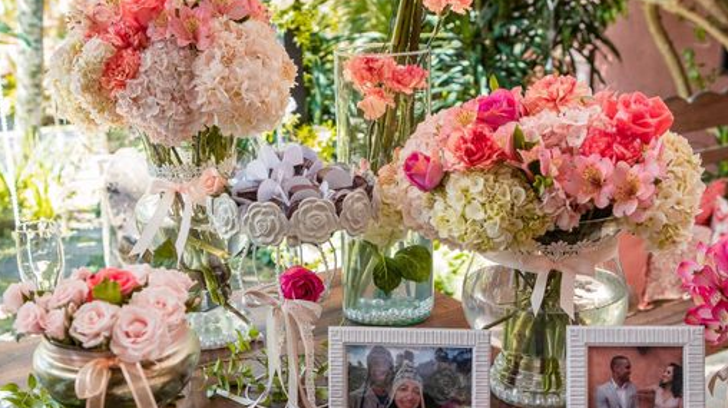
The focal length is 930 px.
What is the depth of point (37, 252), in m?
1.456
